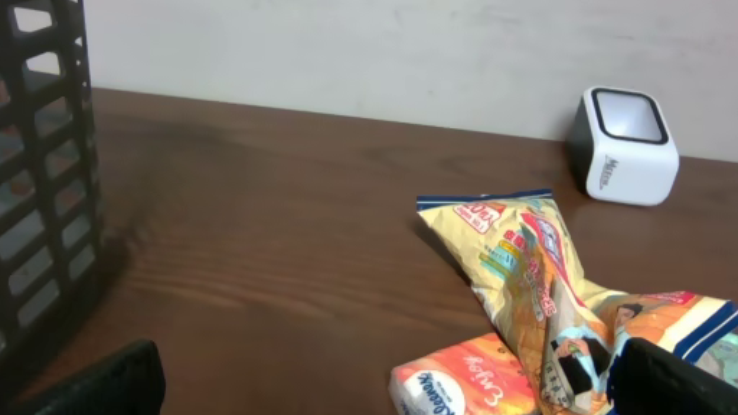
what's the in-plane offset to the tissue pack from the tool tip's line
(Unit: mm) Digits only. Positive means right and up. 48, -123
Side offset from my fingertips to the scanner (mm)? Digits only. Use signs: + is right. 241
Along the approach direction, how far is the scanner past the fingertips (mm)? Digits only. 368
Report the distance the tissue pack lies ahead of the fingertips along the gripper's heading. (Unit: mm) Digits only. 103
